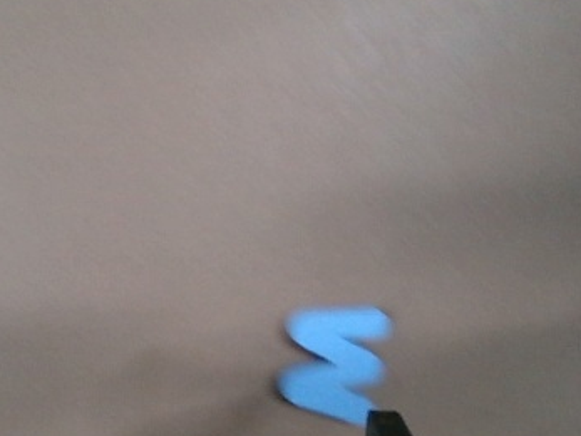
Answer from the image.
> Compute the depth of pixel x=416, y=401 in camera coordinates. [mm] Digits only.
229
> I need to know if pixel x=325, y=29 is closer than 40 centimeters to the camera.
yes
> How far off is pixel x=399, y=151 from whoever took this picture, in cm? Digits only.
22.6
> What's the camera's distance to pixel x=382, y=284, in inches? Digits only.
8.9
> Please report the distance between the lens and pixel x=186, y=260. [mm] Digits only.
213
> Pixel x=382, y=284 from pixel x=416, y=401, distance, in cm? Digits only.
4.2
